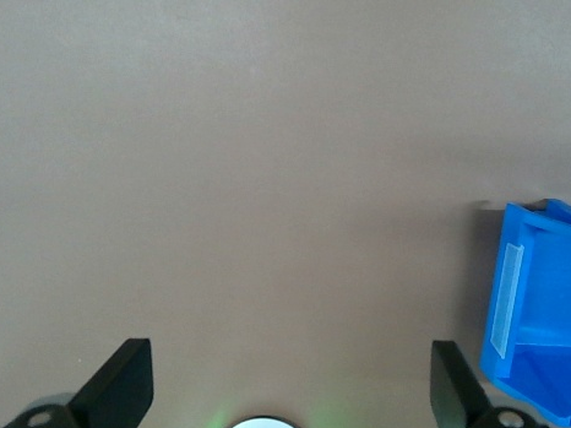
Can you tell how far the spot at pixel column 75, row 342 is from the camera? about 730 mm
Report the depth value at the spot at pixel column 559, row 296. about 630 mm
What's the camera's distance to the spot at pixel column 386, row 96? about 580 mm
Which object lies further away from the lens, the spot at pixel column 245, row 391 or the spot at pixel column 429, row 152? the spot at pixel column 245, row 391
